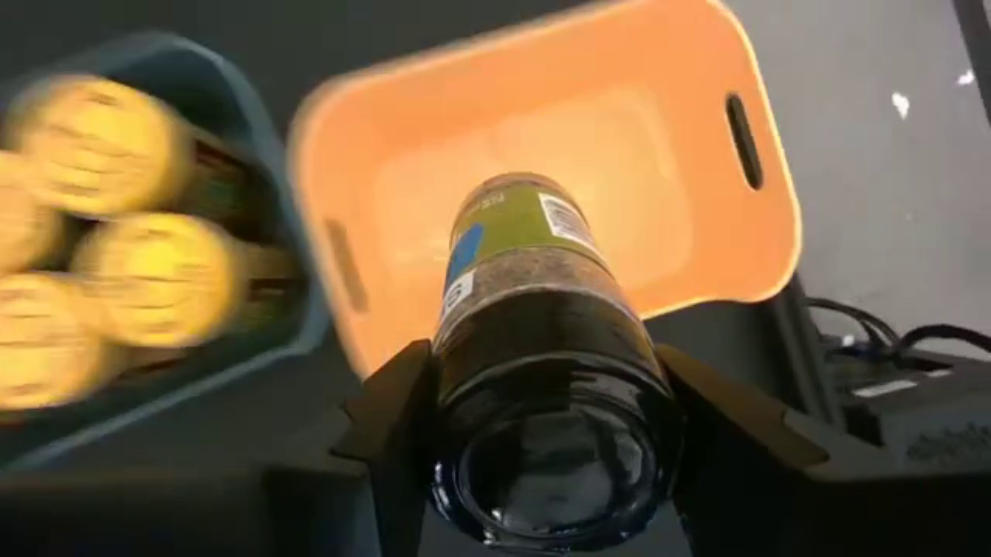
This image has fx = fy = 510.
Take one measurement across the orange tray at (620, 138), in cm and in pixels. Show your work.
True size ≈ 21.3 cm
Opposite edges: (305, 222), (776, 133)
Apparent size = √((776 − 305)² + (222 − 133)²) = 479 px
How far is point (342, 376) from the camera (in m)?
0.293
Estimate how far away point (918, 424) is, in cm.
59.2
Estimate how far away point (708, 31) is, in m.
0.228
